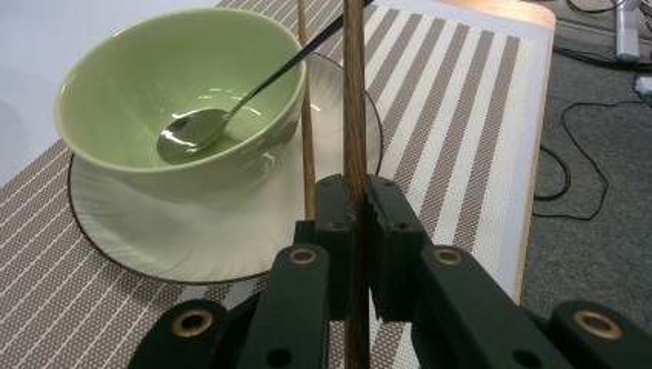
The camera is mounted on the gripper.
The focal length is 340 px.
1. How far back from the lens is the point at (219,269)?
16.4 cm.
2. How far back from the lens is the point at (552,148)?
106.5 cm.
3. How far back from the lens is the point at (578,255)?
86.3 cm.
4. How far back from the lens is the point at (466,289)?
6.0 cm.
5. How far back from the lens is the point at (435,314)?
6.2 cm.
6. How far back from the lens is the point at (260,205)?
20.0 cm.
